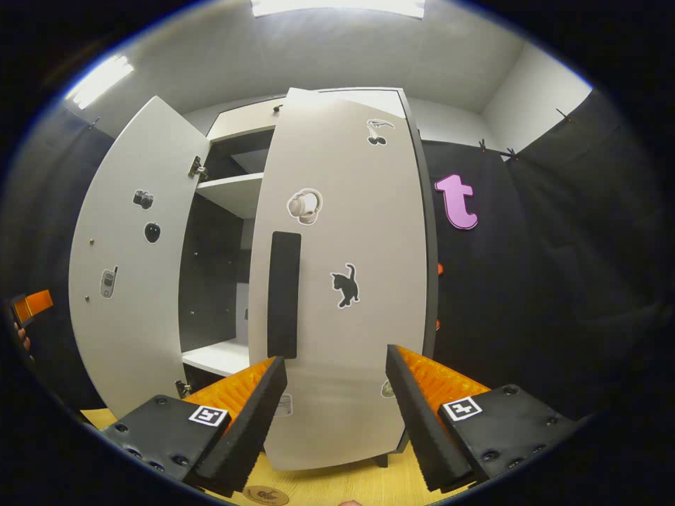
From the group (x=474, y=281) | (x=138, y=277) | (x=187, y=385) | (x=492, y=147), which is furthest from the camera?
(x=492, y=147)

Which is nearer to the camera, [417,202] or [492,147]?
[417,202]

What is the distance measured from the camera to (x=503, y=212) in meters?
0.82

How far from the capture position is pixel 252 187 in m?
0.47

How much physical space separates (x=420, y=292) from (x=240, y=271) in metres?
0.57

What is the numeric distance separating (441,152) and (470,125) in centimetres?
98.9

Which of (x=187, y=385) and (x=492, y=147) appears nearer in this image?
(x=187, y=385)

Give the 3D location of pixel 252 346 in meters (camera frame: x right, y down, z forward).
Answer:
(-0.116, 0.145, 0.268)

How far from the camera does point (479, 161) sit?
0.90 metres

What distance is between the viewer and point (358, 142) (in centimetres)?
36.4

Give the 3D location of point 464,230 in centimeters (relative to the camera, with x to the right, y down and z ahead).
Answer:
(53.4, -10.8, 83.3)

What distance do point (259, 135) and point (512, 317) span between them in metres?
1.18

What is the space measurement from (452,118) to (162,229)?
207.0 cm

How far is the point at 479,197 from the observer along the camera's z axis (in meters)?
0.85

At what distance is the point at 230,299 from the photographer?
2.106ft

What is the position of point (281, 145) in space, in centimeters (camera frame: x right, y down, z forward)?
(-8.9, -20.0, 31.9)

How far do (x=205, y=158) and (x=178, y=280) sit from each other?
1.125 feet

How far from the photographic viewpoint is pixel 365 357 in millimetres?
307

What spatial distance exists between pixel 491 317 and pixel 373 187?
2.672 feet

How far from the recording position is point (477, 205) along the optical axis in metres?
0.85

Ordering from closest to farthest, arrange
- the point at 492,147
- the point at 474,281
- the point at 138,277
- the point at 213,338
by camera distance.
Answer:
the point at 138,277, the point at 213,338, the point at 474,281, the point at 492,147

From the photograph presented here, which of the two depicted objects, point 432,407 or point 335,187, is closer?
point 432,407

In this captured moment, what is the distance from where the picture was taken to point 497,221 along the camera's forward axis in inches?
32.18
